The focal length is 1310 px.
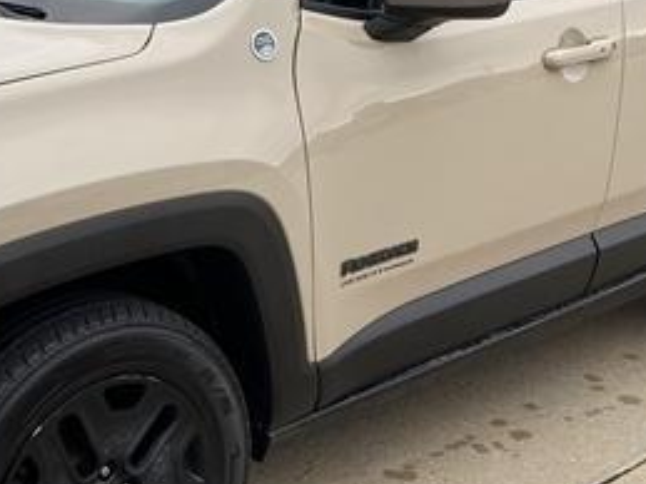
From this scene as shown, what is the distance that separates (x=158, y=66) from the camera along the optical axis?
2520mm

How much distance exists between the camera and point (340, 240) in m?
2.84

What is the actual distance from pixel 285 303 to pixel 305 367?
183mm

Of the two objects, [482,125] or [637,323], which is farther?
[637,323]

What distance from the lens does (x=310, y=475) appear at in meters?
3.50

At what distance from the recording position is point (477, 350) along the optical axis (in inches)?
132

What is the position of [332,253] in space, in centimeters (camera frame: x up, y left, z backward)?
(-2, -2, -283)

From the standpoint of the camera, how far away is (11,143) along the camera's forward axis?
2277 millimetres

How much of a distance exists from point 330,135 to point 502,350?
973 millimetres

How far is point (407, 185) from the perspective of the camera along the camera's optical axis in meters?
2.97

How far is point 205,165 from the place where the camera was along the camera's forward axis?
252 cm

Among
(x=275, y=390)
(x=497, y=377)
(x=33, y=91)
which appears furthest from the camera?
(x=497, y=377)

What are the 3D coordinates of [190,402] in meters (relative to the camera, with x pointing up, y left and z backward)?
(-0.32, 0.27, -2.65)

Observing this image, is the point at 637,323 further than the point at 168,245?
Yes

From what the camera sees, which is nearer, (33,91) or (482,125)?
(33,91)

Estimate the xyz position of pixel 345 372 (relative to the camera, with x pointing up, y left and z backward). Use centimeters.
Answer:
(-29, -5, -296)

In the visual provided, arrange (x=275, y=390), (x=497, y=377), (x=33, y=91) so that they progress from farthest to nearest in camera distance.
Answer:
(x=497, y=377)
(x=275, y=390)
(x=33, y=91)

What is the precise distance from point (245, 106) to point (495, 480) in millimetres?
1394

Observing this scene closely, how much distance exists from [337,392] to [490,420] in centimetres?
100

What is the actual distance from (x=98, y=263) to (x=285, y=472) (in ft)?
4.24

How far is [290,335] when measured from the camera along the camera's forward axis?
2785 mm

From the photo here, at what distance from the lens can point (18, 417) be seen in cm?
233

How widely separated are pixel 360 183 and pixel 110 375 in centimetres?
72
